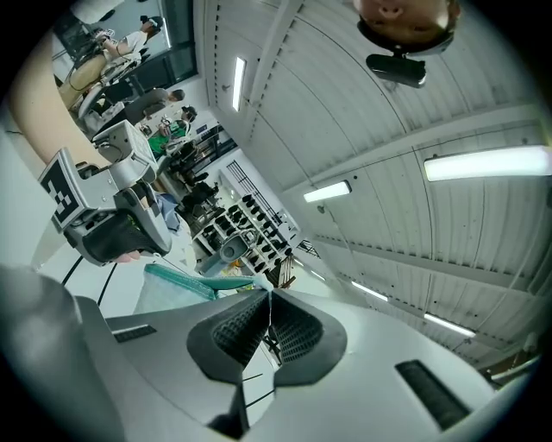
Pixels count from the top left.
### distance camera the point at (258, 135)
299.8 centimeters

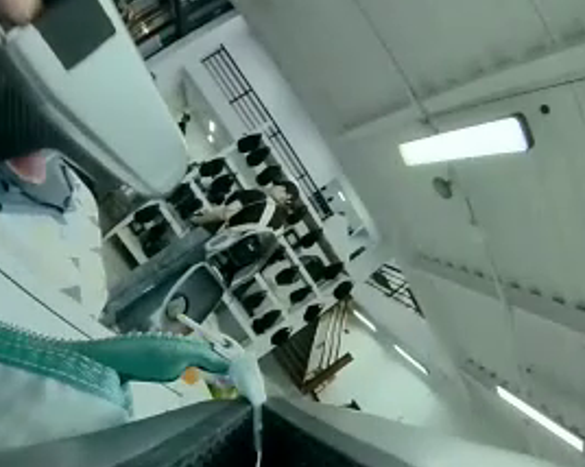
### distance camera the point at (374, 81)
290.3 centimeters

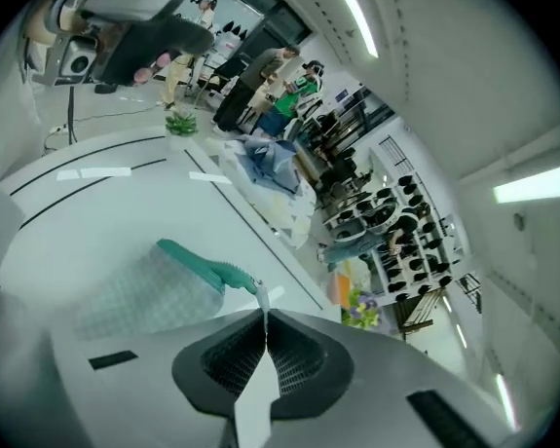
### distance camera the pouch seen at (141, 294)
13.4 centimeters

